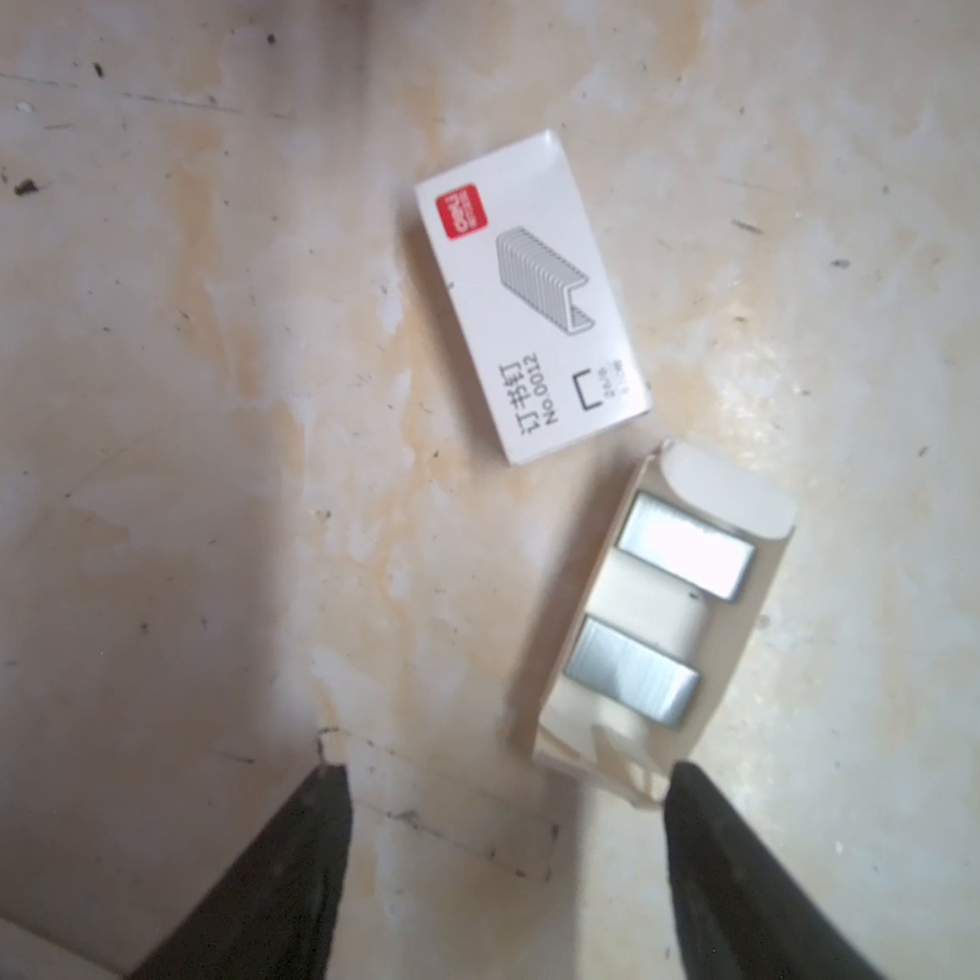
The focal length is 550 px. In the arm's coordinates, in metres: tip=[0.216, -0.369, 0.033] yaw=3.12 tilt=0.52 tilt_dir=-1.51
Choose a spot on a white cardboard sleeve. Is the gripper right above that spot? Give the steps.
White cardboard sleeve: at (502, 212)
Going straight down, the gripper lands at: (506, 741)
Gap right in the picture ≈ 0.000 m
Gap up in the picture ≈ 0.100 m
Picture right, in the arm's axes = (cos(yaw), sin(yaw)) = (cos(3.12), sin(3.12)) = (-1.000, 0.022)
Picture up, in the arm's axes = (-sin(yaw), cos(yaw)) = (-0.022, -1.000)
Move = gap right × picture right + gap up × picture up = 0.000 × (-1.000, 0.022) + 0.100 × (-0.022, -1.000) = (-0.002, -0.100) m
Goal = tip + move = (0.216, -0.369) + (-0.002, -0.100) = (0.214, -0.469) m
Length of the move = √((-0.002)² + (-0.100)²) = 0.100 m
Lined up (within 0.02 m)? 0.100 ≥ 0.02, so no
